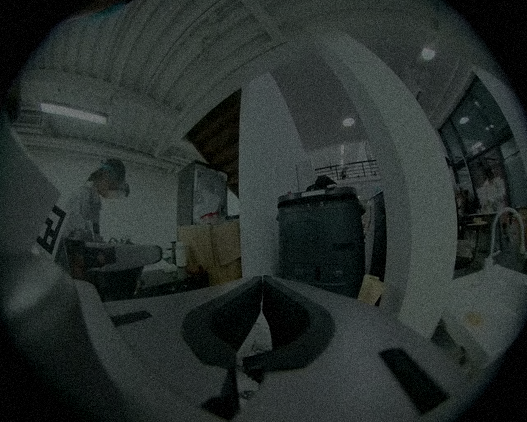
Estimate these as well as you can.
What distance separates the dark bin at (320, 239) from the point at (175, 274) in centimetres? roughly 89.9 cm
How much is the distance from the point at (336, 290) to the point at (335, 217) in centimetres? roughly 41.6 cm
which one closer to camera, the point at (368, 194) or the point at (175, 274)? the point at (175, 274)
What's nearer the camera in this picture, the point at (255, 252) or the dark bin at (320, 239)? the dark bin at (320, 239)
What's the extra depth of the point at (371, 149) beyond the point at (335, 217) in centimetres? roughly 369.6 cm
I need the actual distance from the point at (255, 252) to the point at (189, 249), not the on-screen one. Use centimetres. roughly 51.9 cm
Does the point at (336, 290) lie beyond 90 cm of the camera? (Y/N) N
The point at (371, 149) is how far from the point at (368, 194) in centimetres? roughly 215.5 cm
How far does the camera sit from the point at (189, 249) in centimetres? roughly 85.0 cm
